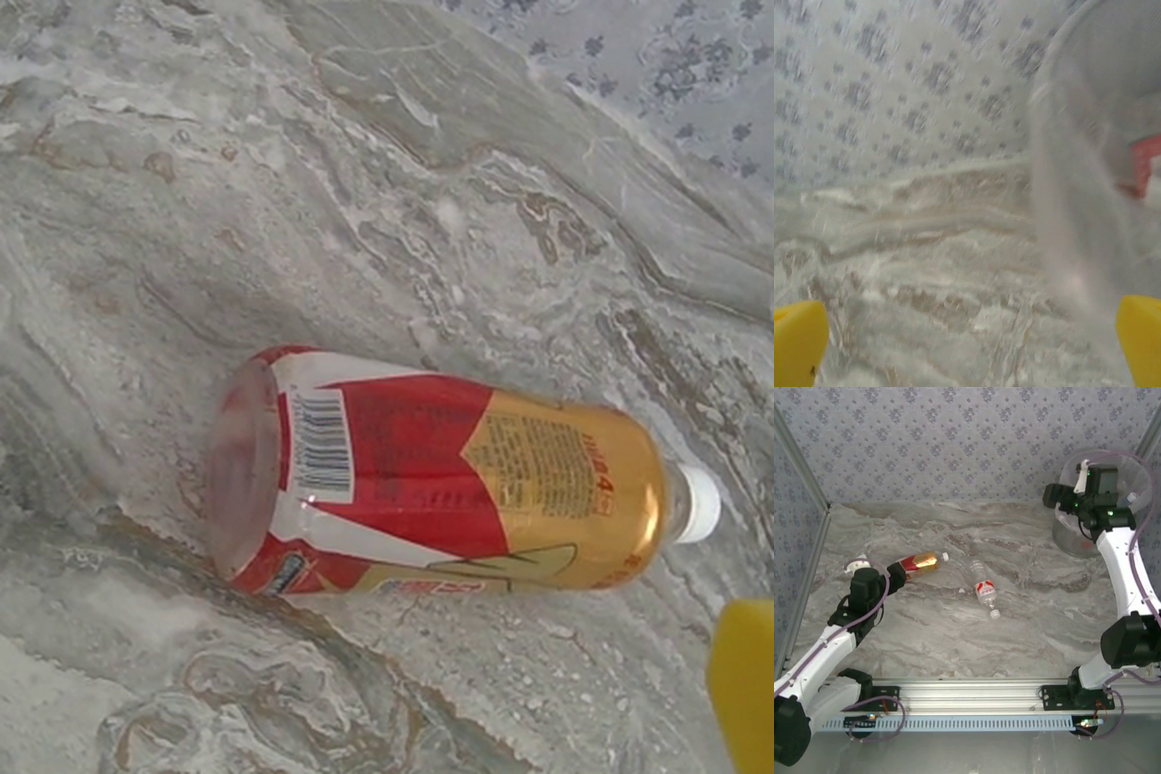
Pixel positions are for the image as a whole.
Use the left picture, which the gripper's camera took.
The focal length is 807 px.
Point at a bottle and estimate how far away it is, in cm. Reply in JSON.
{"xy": [449, 496], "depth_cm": 22.4}
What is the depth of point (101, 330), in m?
0.28
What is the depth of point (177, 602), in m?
0.24
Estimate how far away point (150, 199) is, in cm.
32.1
